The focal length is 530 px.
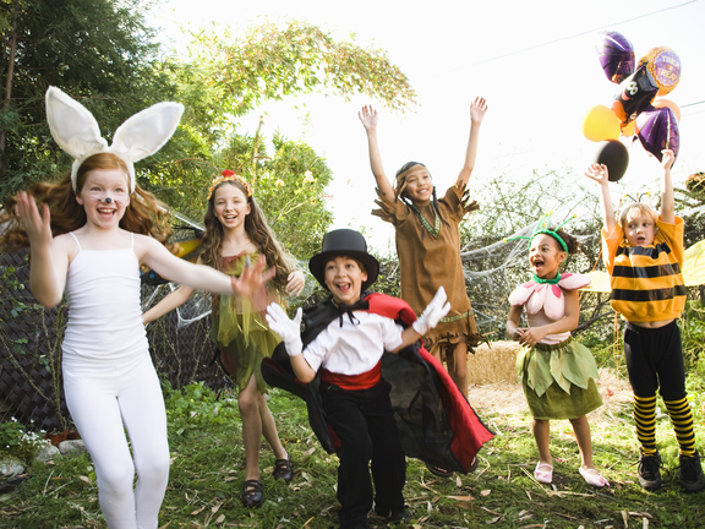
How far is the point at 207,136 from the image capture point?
6495mm

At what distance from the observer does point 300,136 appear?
6727 mm

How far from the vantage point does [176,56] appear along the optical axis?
5509 millimetres

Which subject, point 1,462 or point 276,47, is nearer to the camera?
point 1,462

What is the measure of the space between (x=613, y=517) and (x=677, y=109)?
2794 millimetres

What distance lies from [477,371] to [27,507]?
4.41m

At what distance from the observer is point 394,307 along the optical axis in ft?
8.00

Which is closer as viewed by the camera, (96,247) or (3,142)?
(96,247)

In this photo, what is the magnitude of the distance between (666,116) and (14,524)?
181 inches

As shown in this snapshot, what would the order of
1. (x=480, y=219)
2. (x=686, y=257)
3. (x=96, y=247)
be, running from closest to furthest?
(x=96, y=247), (x=686, y=257), (x=480, y=219)

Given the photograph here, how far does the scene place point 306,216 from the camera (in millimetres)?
6230

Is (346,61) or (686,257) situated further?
(346,61)

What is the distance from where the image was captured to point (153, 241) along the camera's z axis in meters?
2.20

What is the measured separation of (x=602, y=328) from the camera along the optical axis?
20.3 feet

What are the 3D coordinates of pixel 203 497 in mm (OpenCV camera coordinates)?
(-833, 1305, 2935)

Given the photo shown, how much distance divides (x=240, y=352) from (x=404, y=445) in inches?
40.0

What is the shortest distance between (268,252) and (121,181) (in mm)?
989

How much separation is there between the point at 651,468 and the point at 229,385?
4.33 meters

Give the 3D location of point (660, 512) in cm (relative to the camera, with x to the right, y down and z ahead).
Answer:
(148, 119, 258)

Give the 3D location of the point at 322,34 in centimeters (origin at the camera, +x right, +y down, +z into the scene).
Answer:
(-30, -231, 532)

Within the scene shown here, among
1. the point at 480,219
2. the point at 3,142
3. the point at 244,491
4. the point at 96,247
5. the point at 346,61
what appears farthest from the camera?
the point at 480,219

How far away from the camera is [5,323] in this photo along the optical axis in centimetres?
371

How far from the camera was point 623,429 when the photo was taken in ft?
13.3
